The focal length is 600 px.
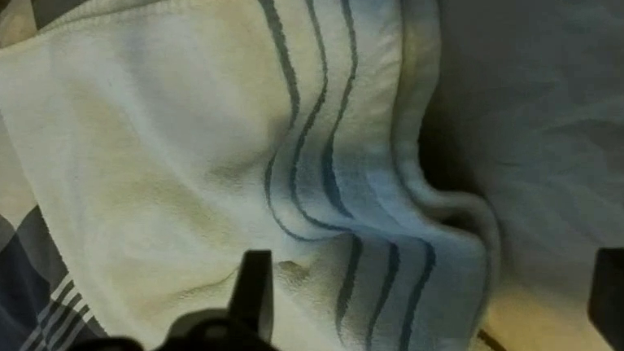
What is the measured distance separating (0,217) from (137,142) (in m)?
0.16

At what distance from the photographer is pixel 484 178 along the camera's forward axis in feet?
0.83

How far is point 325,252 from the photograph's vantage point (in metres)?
0.30

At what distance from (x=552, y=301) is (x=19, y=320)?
0.42 metres

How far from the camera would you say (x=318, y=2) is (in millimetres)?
268

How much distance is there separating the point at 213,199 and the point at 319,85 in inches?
4.47

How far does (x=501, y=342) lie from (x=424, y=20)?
0.504ft

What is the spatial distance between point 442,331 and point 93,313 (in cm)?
30.1

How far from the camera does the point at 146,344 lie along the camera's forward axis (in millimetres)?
439

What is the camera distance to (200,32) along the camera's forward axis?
1.042ft

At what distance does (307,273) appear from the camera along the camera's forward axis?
1.024 ft

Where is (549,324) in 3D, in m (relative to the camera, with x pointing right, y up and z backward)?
(0.106, -0.067, -0.263)

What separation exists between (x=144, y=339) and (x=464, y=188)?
0.931ft

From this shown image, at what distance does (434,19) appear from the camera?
23.9cm

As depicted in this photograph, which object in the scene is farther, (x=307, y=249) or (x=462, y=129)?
(x=307, y=249)

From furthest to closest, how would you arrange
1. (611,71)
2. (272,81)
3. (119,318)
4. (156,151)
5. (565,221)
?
(119,318)
(156,151)
(272,81)
(565,221)
(611,71)

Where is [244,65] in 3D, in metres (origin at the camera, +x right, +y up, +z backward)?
(-0.034, 0.056, -0.308)

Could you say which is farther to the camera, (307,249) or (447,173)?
(307,249)

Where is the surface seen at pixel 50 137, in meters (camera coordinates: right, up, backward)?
(-0.181, 0.026, -0.420)

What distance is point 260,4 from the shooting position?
0.29m

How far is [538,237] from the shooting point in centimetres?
24.9

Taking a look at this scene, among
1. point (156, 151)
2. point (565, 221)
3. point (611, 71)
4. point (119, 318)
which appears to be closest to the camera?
point (611, 71)

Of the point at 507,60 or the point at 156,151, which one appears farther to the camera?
the point at 156,151
